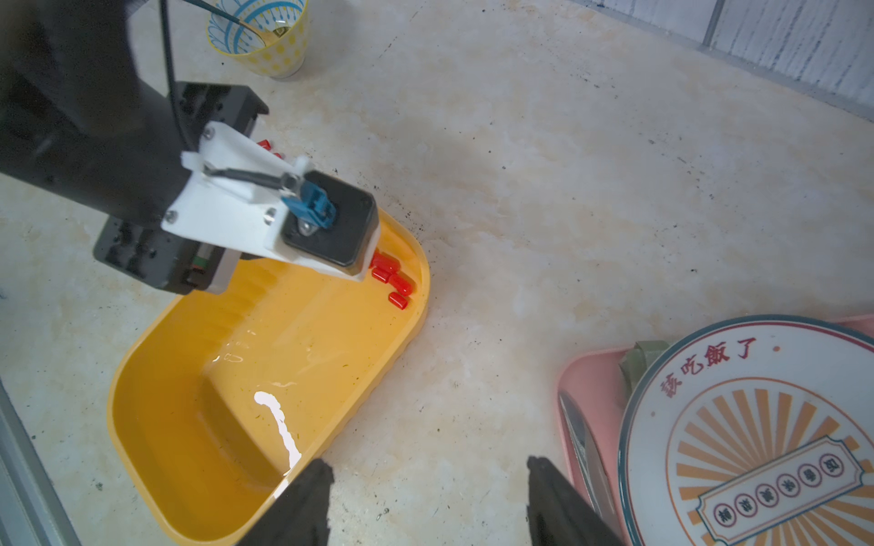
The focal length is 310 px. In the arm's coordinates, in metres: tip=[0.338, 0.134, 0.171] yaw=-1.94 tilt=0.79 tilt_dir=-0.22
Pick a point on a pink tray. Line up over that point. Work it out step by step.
Pink tray: at (596, 387)
Spot straight below the gripper: (460, 422)
Error right in the image ≈ 0.105 m
Error up in the image ≈ 0.026 m
Image right, in the arm's axes = (cos(yaw), sin(yaw)) = (cos(-1.94), sin(-1.94)) = (-0.361, -0.933)
Image up, in the arm's axes = (-sin(yaw), cos(yaw)) = (0.933, -0.361)
Move = error right · image right + error up · image up = 0.105 · (-0.361, -0.933) + 0.026 · (0.933, -0.361) = (-0.014, -0.107) m
Target = tip + move = (0.338, 0.134) + (-0.014, -0.107) = (0.324, 0.027) m
Length of the move = √((-0.014)² + (-0.107)²) = 0.108 m
Lined up before moving (within 0.02 m)? 0.108 ≥ 0.02, so no
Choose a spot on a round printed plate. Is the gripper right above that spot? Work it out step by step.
Round printed plate: at (757, 425)
Spot straight below the gripper: (460, 422)
Error right in the image ≈ 0.199 m
Error up in the image ≈ 0.004 m
Image right, in the arm's axes = (cos(yaw), sin(yaw)) = (cos(-1.94), sin(-1.94)) = (-0.361, -0.933)
Image up, in the arm's axes = (-sin(yaw), cos(yaw)) = (0.933, -0.361)
Move = error right · image right + error up · image up = 0.199 · (-0.361, -0.933) + 0.004 · (0.933, -0.361) = (-0.068, -0.187) m
Target = tip + move = (0.338, 0.134) + (-0.068, -0.187) = (0.270, -0.053) m
Length of the move = √((-0.068)² + (-0.187)²) = 0.199 m
Lined up (within 0.02 m)? 0.199 ≥ 0.02, so no
